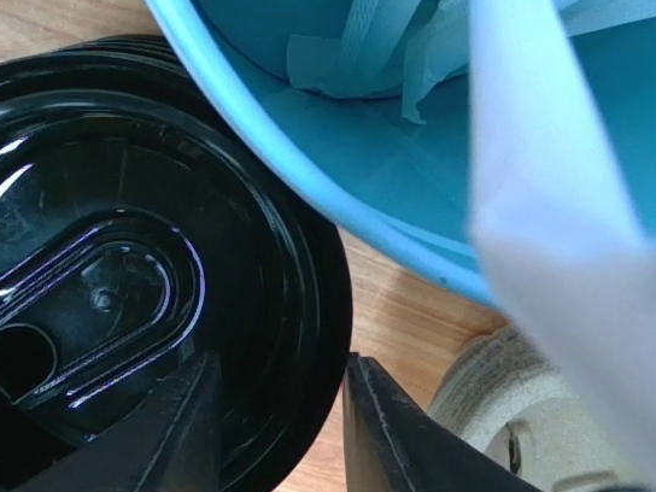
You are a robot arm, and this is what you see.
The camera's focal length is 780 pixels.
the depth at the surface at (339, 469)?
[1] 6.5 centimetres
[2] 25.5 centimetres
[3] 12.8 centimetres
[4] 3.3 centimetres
[2]
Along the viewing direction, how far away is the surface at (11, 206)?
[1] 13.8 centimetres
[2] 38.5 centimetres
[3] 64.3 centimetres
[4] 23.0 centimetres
[1]
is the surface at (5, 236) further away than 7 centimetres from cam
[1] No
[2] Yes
[2]
